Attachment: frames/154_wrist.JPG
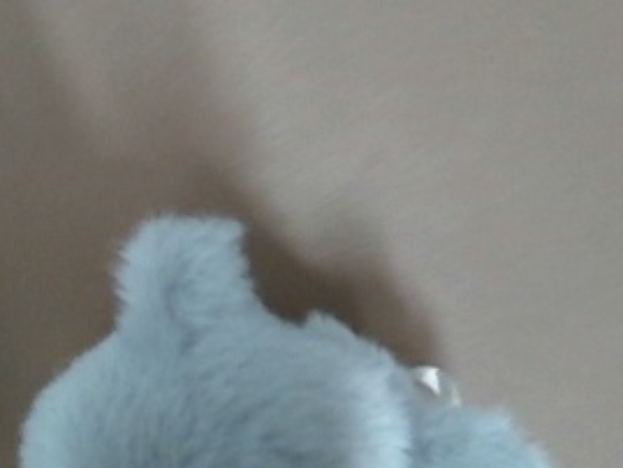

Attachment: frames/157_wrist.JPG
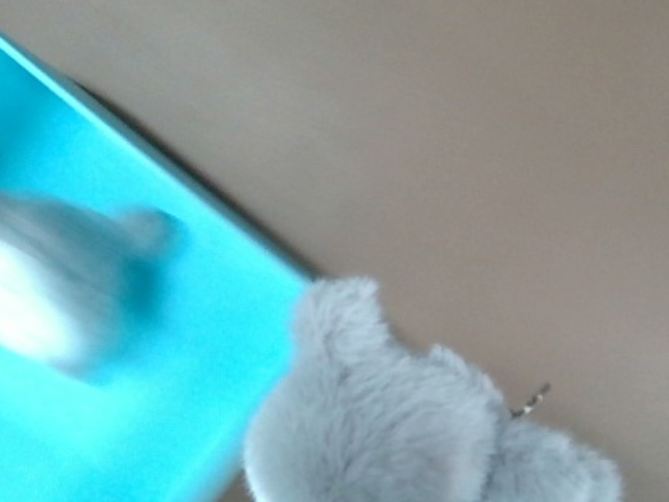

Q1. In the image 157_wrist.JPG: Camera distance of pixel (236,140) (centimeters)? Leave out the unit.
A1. 40.4

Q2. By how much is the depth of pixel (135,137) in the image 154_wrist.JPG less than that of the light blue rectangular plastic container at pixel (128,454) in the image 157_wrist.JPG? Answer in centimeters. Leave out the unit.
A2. 24.5

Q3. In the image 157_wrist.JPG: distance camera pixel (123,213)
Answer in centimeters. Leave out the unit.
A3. 40.4

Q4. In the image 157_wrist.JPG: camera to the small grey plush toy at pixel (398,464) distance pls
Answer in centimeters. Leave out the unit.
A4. 12.8

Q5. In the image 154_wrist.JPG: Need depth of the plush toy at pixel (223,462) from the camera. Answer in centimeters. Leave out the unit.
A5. 13.4

